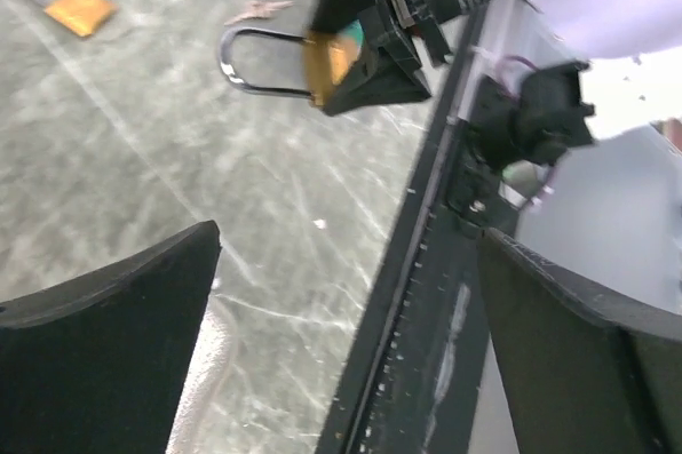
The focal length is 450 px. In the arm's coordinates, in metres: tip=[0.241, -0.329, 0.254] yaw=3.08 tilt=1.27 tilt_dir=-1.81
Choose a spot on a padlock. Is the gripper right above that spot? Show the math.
Padlock: pixel (80, 8)
Where the gripper would land: (203, 292)
Error right in the picture ≈ -0.124 m
Error up in the picture ≈ 0.203 m
Picture right, in the arm's axes = (cos(yaw), sin(yaw)) = (cos(3.08), sin(3.08)) = (-0.998, 0.062)
Picture up, in the arm's axes = (-sin(yaw), cos(yaw)) = (-0.062, -0.998)
Move = error right * picture right + error up * picture up = -0.124 * (-0.998, 0.062) + 0.203 * (-0.062, -0.998) = (0.111, -0.210) m
New position = tip + move = (0.241, -0.329) + (0.111, -0.210) = (0.352, -0.539) m
Length of the move = sqrt(0.111^2 + (-0.210)^2) = 0.238 m
Lined up (within 0.02 m)? 0.238 >= 0.02, so no
